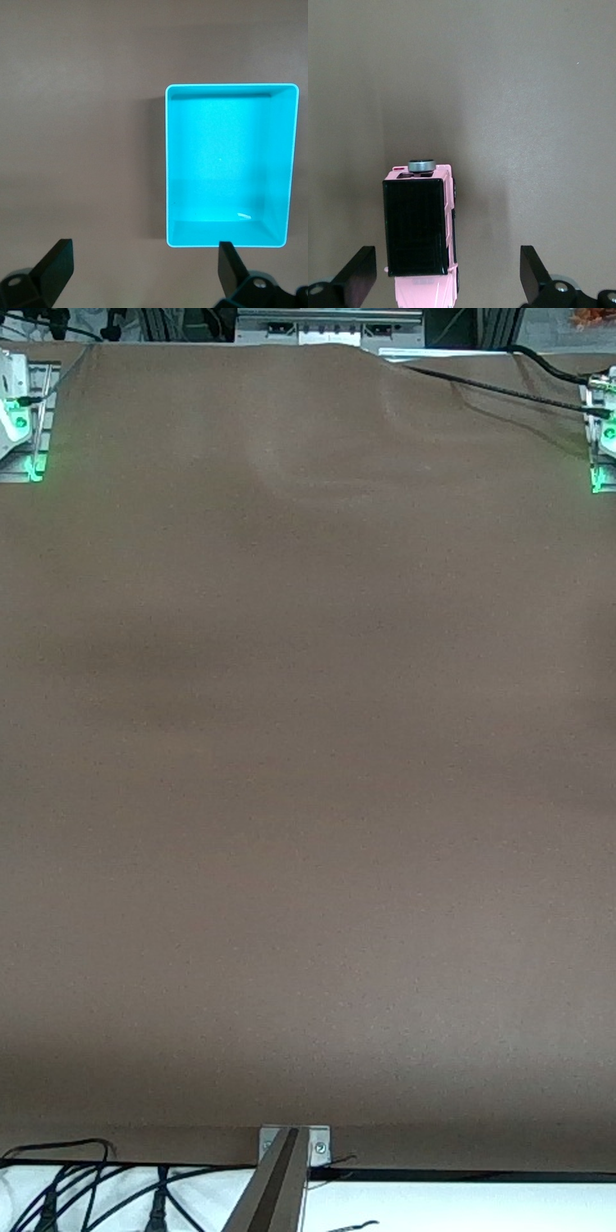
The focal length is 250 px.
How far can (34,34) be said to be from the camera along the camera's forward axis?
544 millimetres

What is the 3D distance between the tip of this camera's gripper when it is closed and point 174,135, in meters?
0.405

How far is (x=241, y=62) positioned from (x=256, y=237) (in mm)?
370

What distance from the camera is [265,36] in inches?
20.05

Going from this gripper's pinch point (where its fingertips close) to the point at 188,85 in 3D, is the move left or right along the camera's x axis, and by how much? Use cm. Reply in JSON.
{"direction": "right", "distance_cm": 6.4}

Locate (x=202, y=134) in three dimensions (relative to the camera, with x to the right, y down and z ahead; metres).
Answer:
(0.108, -0.044, 0.549)

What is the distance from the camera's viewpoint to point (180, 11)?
0.515 m

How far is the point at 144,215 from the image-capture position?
1.940ft

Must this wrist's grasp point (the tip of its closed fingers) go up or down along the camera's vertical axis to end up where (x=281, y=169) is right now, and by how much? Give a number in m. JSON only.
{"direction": "up", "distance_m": 0.029}

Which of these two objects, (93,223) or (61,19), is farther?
(93,223)

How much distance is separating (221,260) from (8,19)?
639 mm

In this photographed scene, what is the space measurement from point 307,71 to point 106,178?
50.1 centimetres

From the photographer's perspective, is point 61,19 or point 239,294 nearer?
point 239,294

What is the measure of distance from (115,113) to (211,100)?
21.3 centimetres

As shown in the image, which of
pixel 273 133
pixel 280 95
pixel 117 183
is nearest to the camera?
pixel 280 95

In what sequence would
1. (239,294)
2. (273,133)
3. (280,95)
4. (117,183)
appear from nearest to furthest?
(239,294), (280,95), (273,133), (117,183)

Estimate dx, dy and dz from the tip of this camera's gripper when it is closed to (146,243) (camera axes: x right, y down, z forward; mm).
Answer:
(-14, 159, 439)

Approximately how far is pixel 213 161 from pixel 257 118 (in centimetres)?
13.4

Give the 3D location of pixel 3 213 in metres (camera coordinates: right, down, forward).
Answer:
(-0.367, 0.147, 0.617)

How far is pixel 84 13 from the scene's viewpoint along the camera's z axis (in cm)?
52.9

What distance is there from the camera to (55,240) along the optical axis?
2.031ft

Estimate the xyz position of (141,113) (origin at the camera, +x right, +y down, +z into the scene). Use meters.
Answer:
(-0.026, -0.089, 0.554)

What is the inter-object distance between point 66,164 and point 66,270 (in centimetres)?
47.3

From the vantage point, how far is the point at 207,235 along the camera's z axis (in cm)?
52.0

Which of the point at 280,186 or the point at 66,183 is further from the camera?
the point at 66,183

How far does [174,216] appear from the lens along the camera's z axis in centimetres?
58.4

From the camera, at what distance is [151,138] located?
22.10 inches
